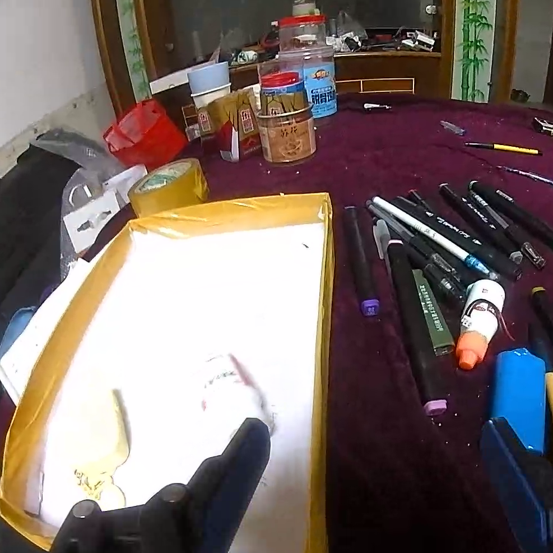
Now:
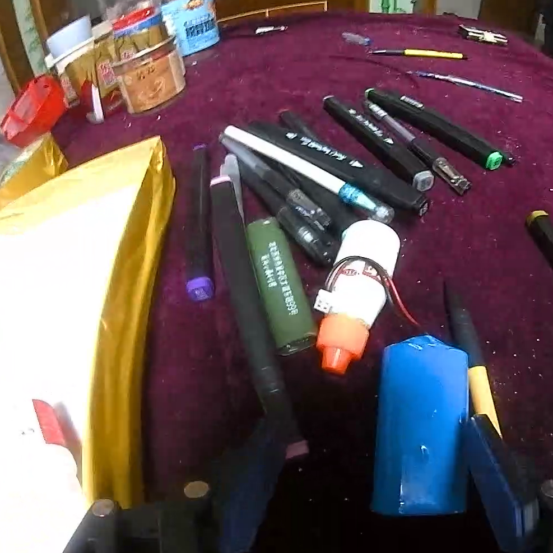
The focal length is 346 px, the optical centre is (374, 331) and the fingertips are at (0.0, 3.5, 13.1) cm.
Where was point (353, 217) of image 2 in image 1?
[473, 276]
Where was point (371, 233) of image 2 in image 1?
[489, 287]
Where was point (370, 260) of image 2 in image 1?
[490, 302]
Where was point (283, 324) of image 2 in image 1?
[434, 335]
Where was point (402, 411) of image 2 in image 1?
[510, 388]
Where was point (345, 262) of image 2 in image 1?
[476, 302]
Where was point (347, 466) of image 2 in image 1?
[470, 425]
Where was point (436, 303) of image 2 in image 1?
[524, 336]
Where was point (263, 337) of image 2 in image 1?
[423, 341]
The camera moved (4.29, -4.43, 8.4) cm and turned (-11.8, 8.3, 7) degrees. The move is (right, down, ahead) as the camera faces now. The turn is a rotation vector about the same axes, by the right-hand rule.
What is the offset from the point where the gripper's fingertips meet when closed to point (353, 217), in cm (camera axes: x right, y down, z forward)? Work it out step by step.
In image 1: (473, 276)
Lens distortion: too large to triangulate
Estimated depth ≈ 17.3 cm
Right of the camera ≈ -1.1 cm
Down from the camera ≈ -5.9 cm
Offset = (right, down, depth) − fingertips = (-1.1, -5.9, 17.3) − (0.0, 3.5, 13.1) = (-1.1, -9.4, 4.2) cm
Would closing now pinch that exact spot? no
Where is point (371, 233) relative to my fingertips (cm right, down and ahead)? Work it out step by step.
In image 1: (489, 287)
Lens distortion: too large to triangulate
Estimated depth ≈ 15.0 cm
Right of the camera = (x − centre x) × depth ÷ focal length = (371 − 374) × 15.0 ÷ 346 = -0.1 cm
Down from the camera = (y − centre y) × depth ÷ focal length = (233 − 331) × 15.0 ÷ 346 = -4.2 cm
Offset = (right, down, depth) − fingertips = (-0.1, -4.2, 15.0) − (0.0, 3.5, 13.1) = (-0.1, -7.7, 1.9) cm
Would closing now pinch that exact spot? no
